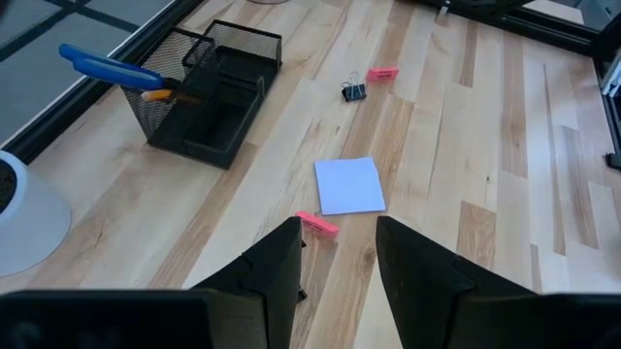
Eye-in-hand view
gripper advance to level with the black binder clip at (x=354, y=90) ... 38.5cm
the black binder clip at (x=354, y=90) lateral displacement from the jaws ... 5.1cm to the right
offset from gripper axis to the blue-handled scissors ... 18.4cm to the left / 5.6cm up
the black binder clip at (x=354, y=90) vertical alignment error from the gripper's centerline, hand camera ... 1.8cm up
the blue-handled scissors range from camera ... 24.6cm
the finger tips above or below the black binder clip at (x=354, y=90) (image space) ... below
